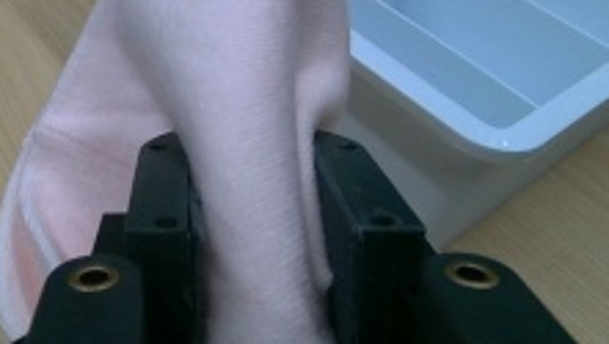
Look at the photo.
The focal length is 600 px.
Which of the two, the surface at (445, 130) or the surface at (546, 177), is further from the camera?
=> surface at (546, 177)
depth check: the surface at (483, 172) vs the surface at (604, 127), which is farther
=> surface at (604, 127)
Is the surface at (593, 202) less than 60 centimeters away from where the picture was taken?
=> yes
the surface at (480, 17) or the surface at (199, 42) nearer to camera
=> surface at (199, 42)
